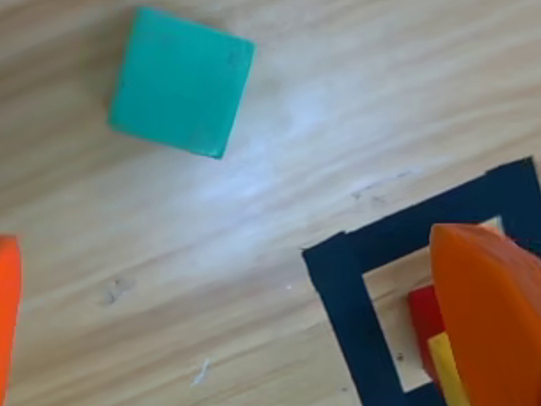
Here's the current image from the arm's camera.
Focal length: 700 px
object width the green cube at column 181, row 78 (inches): 1.6
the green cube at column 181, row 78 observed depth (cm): 22.5
